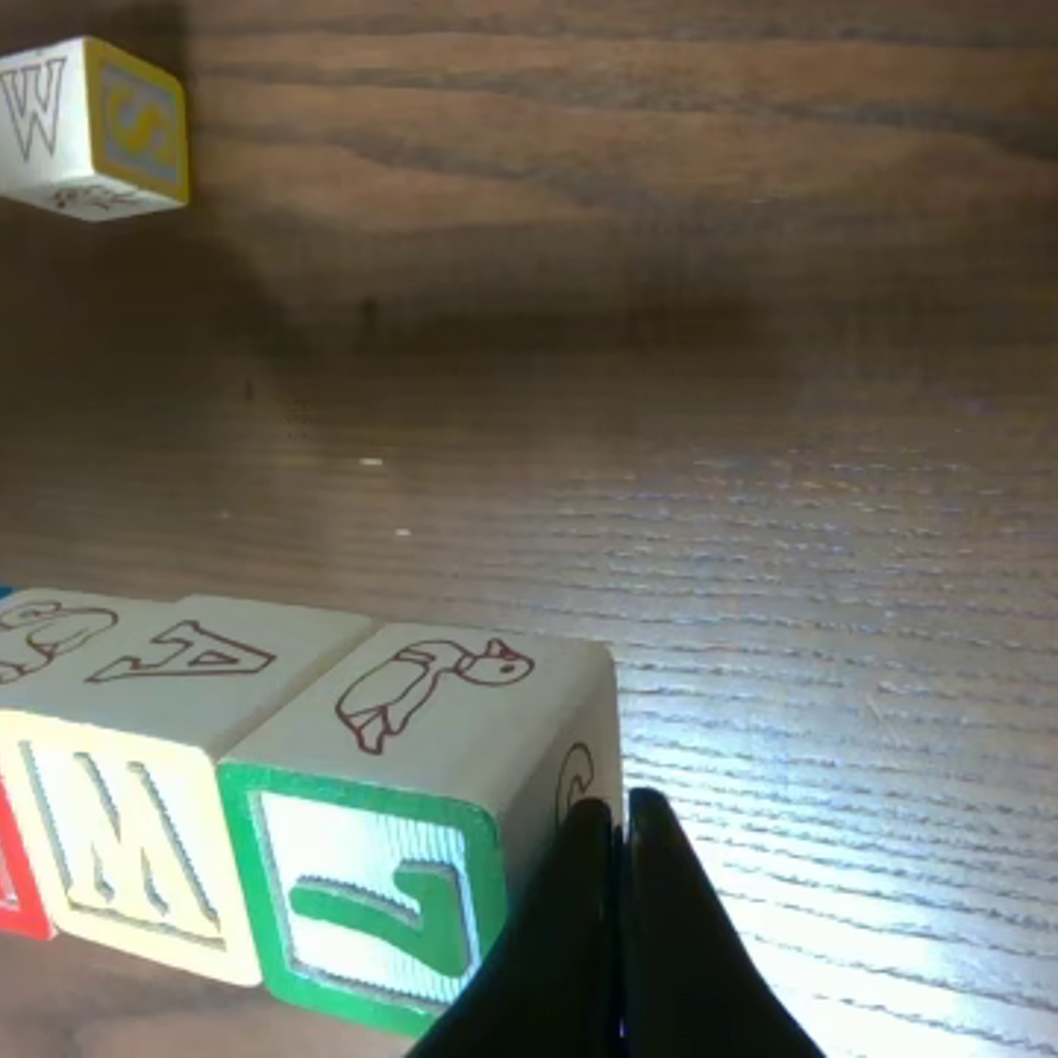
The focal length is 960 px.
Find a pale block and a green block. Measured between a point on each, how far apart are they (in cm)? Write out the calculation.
Pale block: pixel (401, 789), depth ≈ 8.3 cm
Green block: pixel (374, 883), depth ≈ 8.7 cm
Offset in the image plane ≈ 1.0 cm
Depth offset = 8.7 − 8.3 = 0.4 cm
Straight-line distance = √(offset in the image plane² + depth offset²) = √(1.0² + 0.4²) = 1.1 cm
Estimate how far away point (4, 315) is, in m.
0.253
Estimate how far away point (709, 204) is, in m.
0.190
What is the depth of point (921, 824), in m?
0.184
